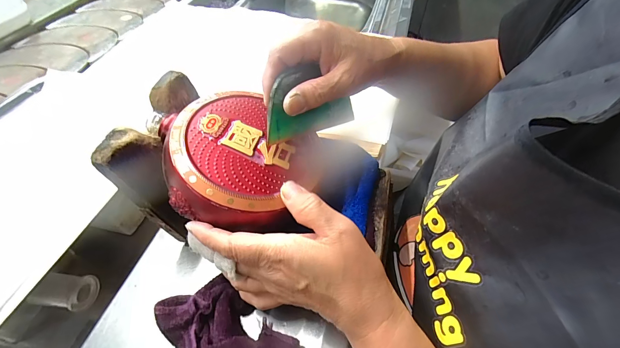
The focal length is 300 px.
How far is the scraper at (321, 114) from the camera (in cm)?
26.6
